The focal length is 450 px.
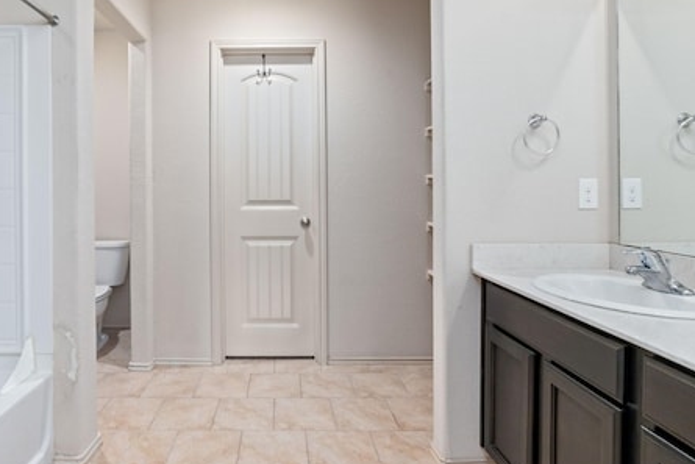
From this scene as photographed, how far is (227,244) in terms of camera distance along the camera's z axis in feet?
9.97

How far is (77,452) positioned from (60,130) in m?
1.33

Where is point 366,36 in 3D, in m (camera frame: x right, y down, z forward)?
(0.12, -1.29, 2.92)

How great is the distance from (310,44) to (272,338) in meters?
1.98

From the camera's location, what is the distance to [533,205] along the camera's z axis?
6.40ft

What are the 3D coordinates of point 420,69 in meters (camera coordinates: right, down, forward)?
(0.47, -1.08, 2.98)

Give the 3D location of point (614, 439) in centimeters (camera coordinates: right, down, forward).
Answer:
(64, 50, 122)

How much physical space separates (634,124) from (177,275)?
2.56 meters

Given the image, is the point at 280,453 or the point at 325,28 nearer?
the point at 280,453

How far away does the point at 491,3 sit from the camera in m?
1.86

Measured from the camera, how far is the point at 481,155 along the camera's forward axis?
1.90 meters

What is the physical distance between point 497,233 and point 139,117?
86.9 inches

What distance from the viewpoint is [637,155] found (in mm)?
1862

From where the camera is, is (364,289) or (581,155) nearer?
(581,155)

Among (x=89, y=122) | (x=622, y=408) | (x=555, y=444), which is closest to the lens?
(x=622, y=408)

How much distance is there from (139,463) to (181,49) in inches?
91.8

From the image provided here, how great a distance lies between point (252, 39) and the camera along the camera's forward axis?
2.82 metres

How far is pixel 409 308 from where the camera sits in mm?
3107

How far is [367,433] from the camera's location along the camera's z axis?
225 centimetres

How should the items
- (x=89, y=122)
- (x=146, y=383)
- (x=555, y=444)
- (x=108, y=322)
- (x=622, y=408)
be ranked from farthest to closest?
(x=108, y=322)
(x=146, y=383)
(x=89, y=122)
(x=555, y=444)
(x=622, y=408)

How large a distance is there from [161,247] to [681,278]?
104 inches

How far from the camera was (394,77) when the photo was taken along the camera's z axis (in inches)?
117

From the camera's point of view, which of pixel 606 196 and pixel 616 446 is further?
pixel 606 196
